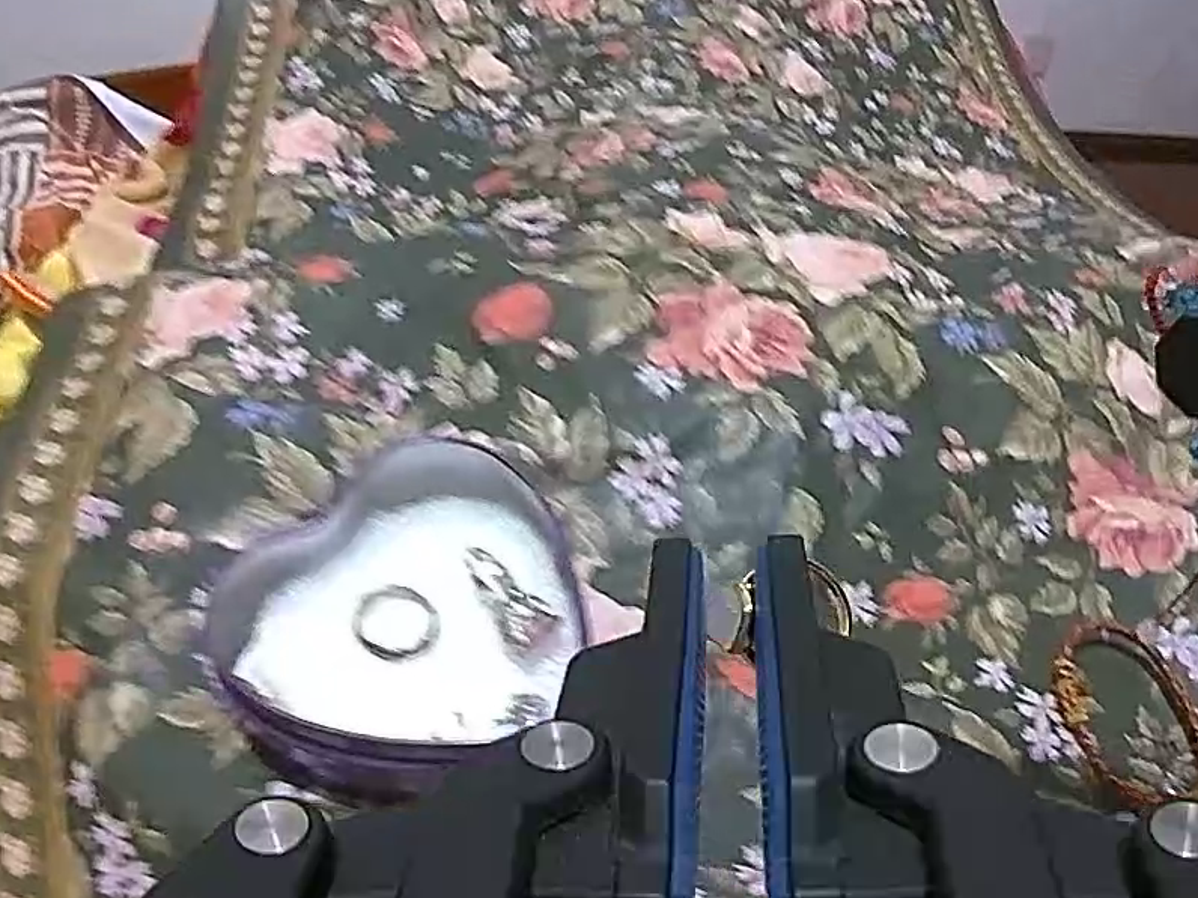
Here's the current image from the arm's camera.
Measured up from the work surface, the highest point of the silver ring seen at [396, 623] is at 1.7cm.
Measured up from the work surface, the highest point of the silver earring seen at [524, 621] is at 1.9cm.
